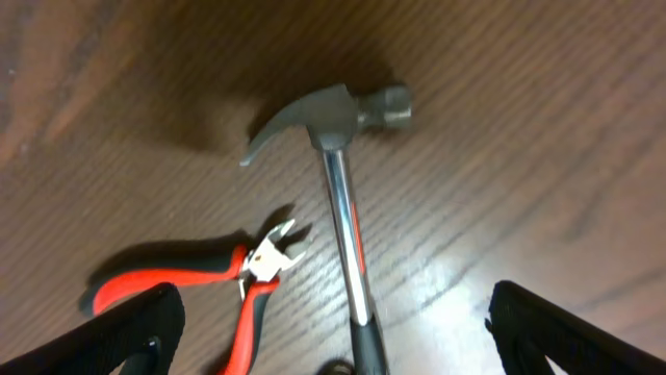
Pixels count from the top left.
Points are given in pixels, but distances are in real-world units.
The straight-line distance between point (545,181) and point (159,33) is seven inches.
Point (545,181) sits six inches from the camera.
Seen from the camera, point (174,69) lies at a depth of five inches.
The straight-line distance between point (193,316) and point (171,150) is three inches.
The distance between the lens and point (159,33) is five inches.
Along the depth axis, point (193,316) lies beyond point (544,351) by four inches.
